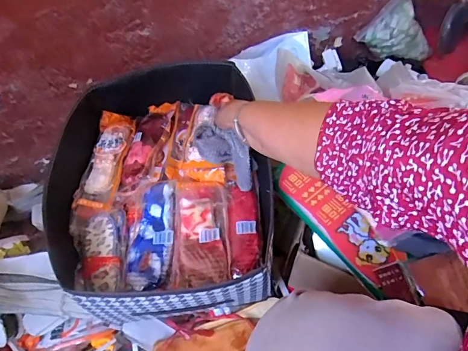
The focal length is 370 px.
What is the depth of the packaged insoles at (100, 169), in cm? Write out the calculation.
Edge pixels: (121, 114), (86, 217)
Real span ≈ 20.5 cm
Span in pixels = √((121 − 86)² + (217 − 114)²) = 109 px
Depth = focal length × real span / span in pixels = 370 × 20.5 / 109 = 69.6 cm
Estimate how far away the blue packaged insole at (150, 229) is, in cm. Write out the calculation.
Edge pixels: (156, 182), (146, 290)
Real span ≈ 17.6 cm
Span in pixels = √((156 − 146)² + (290 − 182)²) = 108 px
Depth = focal length × real span / span in pixels = 370 × 17.6 / 108 = 60.3 cm
